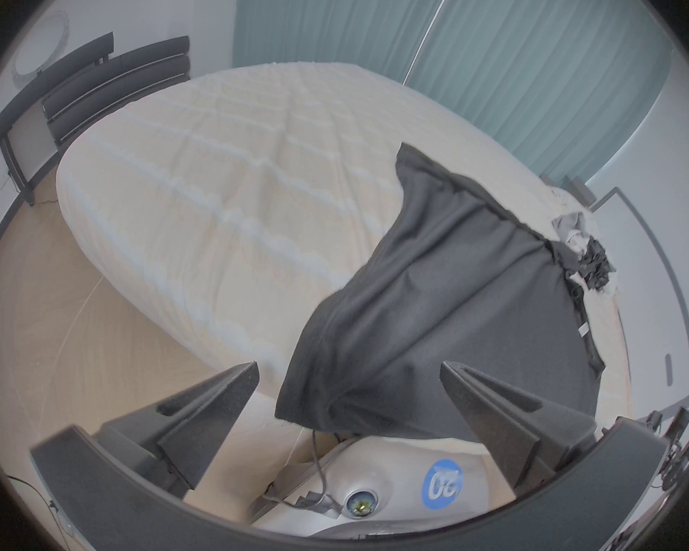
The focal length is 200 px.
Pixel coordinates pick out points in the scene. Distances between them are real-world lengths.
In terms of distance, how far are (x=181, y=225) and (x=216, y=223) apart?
3.1 cm

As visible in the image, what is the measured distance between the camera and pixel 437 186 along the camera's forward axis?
252mm

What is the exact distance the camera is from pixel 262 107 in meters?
0.25

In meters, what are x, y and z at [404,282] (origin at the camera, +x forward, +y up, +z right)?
(0.163, -0.006, 0.051)

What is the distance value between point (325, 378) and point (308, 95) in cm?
50.0

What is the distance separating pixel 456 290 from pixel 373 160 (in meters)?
0.20

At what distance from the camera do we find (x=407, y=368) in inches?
5.49

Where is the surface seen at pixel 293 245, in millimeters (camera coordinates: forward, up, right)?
(157, 24, -42)

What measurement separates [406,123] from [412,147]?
0.16 meters

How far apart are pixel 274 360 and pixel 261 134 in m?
0.27

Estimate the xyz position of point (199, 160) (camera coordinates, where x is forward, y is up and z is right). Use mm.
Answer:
(167, 125, -159)

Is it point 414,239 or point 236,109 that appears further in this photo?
point 236,109

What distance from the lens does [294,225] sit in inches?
6.51

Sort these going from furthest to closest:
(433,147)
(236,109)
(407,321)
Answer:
(433,147)
(236,109)
(407,321)

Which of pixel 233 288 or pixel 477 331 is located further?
pixel 477 331

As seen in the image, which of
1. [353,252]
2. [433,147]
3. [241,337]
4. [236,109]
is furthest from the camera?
[433,147]

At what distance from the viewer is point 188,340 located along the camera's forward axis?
0.425 ft

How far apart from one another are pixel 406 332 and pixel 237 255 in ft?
0.46

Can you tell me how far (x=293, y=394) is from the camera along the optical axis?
11.8cm

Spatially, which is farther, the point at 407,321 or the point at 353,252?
the point at 353,252

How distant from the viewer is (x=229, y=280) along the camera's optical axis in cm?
13.0

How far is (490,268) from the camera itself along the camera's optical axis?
0.652ft

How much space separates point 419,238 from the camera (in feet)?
0.63
